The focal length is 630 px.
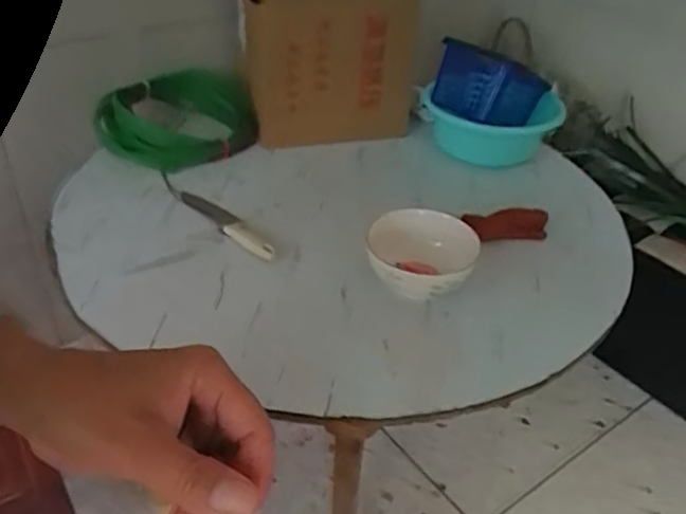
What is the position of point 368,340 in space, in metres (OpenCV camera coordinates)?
(0.043, 0.137, 1.042)

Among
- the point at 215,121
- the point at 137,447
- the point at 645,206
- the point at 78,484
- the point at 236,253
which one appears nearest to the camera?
the point at 137,447

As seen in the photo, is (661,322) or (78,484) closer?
(78,484)

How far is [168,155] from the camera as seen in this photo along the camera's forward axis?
4.341 feet

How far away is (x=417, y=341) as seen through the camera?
41.37 inches

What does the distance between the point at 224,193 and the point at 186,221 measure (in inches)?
11.31

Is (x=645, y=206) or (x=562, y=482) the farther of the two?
(x=645, y=206)

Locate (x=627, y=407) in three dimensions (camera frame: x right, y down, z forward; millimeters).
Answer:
(763, 405, 1699)

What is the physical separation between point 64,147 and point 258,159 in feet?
1.402

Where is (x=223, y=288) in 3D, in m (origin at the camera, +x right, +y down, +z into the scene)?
(-0.201, 0.053, 1.070)

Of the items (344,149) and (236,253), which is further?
(344,149)

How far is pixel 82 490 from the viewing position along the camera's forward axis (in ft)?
4.522

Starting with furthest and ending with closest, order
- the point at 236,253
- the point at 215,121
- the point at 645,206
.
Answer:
the point at 645,206, the point at 215,121, the point at 236,253

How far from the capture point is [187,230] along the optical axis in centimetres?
118.3

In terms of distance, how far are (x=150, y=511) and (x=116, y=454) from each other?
1212 mm

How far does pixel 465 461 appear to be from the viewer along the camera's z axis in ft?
4.987

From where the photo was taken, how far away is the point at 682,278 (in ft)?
4.946

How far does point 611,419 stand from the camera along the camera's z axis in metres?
1.667

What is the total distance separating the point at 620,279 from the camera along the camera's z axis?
117.4 centimetres

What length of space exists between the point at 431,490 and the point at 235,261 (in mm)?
746

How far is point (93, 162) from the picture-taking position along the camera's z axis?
1.288 meters

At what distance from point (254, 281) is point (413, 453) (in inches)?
27.71

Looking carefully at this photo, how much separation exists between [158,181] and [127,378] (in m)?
1.068
